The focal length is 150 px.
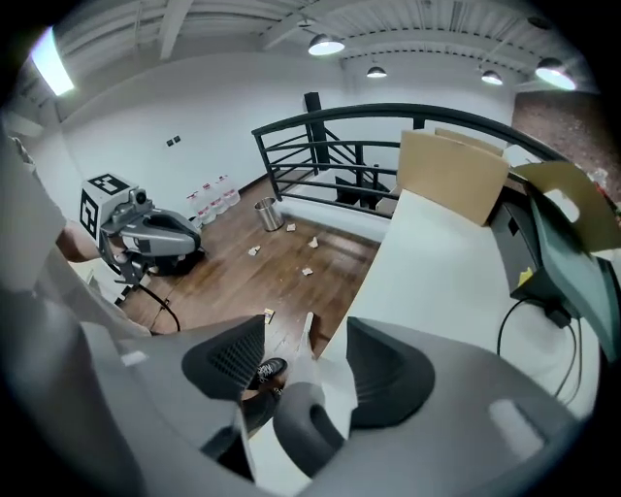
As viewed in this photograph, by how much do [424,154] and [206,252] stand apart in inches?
80.24

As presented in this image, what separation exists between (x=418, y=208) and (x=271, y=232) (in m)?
1.471

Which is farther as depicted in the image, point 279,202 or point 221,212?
point 221,212

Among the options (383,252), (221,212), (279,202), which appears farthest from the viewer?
(221,212)

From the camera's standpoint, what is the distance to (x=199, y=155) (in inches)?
71.81

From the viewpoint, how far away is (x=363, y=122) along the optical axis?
402.8cm

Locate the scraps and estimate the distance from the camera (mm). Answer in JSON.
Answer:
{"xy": [306, 272], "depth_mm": 1116}

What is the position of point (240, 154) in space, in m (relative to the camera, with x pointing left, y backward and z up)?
(1.242, -2.345, 1.676)

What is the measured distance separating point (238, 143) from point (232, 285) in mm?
2515

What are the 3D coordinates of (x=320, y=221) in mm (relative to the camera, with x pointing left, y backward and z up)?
(-143, -1509, 240)

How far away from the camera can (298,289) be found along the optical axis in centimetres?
103.5

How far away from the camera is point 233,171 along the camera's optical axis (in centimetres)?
238.4

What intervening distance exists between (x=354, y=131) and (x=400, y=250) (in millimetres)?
5956

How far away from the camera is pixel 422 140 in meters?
0.207

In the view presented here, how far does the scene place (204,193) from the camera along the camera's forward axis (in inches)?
79.23

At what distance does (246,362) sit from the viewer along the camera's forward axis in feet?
0.212

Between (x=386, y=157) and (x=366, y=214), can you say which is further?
(x=386, y=157)

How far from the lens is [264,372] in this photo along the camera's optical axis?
65.1 centimetres
